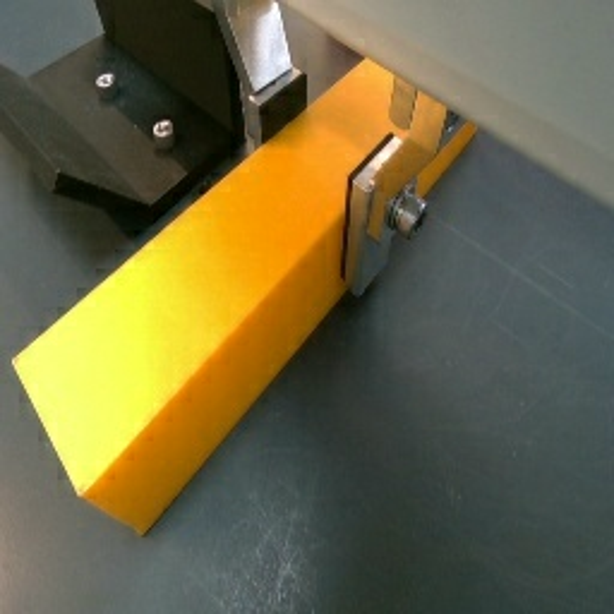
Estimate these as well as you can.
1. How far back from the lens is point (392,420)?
About 0.125 metres
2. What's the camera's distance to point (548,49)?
About 0.047 metres
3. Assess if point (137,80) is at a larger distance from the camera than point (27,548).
Yes
